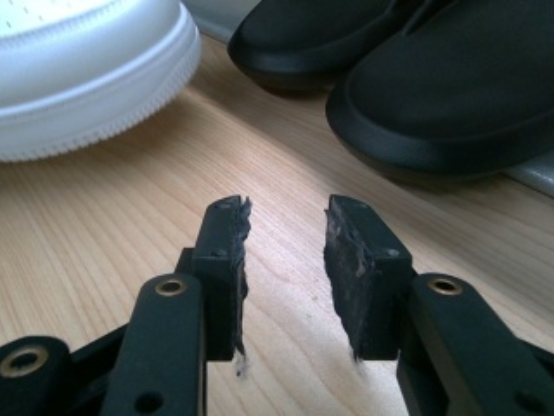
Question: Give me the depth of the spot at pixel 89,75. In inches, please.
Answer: 7.1 in.

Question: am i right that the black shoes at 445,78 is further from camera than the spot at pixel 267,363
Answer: yep

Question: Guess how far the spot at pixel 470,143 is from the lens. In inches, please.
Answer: 5.7 in, roughly.

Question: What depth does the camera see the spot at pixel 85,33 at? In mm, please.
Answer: Depth: 170 mm.

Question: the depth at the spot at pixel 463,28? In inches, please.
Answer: 7.3 in or so.

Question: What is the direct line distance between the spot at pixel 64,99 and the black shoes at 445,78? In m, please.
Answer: Just about 0.177 m.

